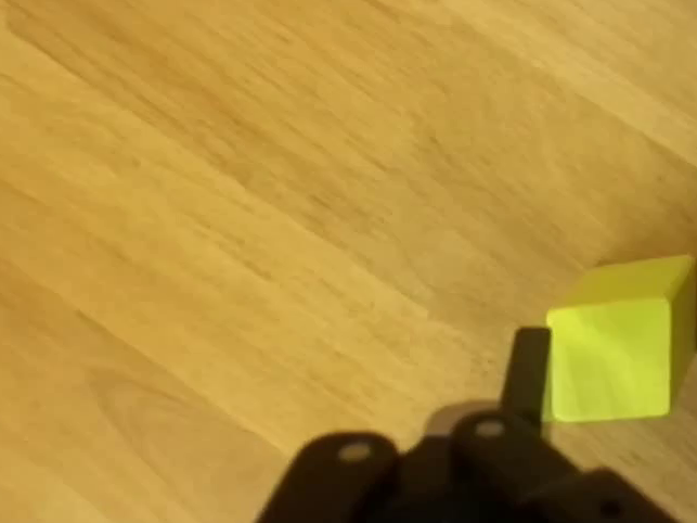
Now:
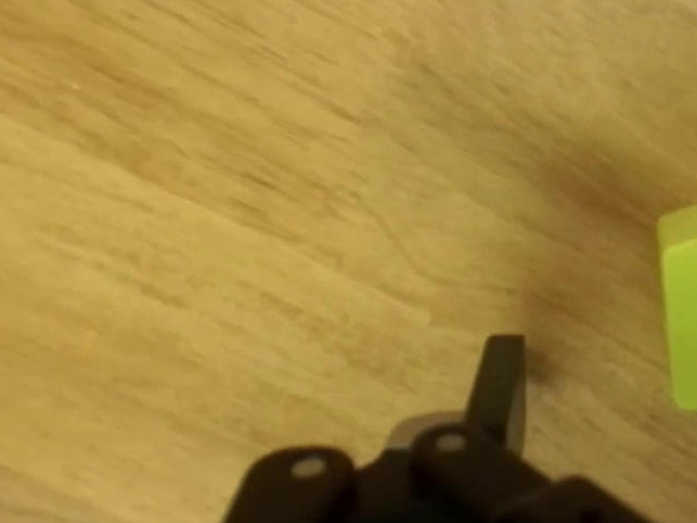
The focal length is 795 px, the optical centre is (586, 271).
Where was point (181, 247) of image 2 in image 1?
[270, 240]
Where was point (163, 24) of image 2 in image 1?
[265, 87]
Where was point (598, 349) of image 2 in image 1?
hidden
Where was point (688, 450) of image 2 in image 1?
[603, 441]
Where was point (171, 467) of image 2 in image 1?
[258, 385]
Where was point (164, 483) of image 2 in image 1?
[253, 395]
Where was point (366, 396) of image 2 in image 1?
[383, 361]
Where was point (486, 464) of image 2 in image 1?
on the gripper
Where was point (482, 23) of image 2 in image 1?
[474, 112]
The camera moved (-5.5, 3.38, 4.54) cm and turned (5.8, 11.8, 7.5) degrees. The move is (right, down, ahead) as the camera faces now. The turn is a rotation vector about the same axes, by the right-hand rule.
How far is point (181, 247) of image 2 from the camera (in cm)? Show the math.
Match in image 1: (270, 240)
Lens distortion: small
Without the rotation = (270, 240) rotated by (-5.8, -11.8, -7.5) degrees = (63, 380)
Disparity in y = 380 - 247 = 133 px
Pixels from centre = 380 - 271 = 109 px
Depth = (focal length × move down - pixels from centre × move ahead) / disparity = (795 × 3.38 - 109 × 4.54) / 133 = (2687.1 - 494.86) / 133 = 2192.24 / 133 = 16.5 cm
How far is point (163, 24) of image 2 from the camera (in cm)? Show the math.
Match in image 1: (265, 87)
Lens distortion: small
Without the rotation = (265, 87) rotated by (-5.8, -11.8, -7.5) degrees = (43, 213)
Disparity in y = 213 - 24 = 189 px
Pixels from centre = 213 - 271 = -58 px
Depth = (focal length × move down - pixels from centre × move ahead) / disparity = (795 × 3.38 - (-58) × 4.54) / 189 = (2687.1 - (-263.32)) / 189 = 2950.42 / 189 = 15.6 cm
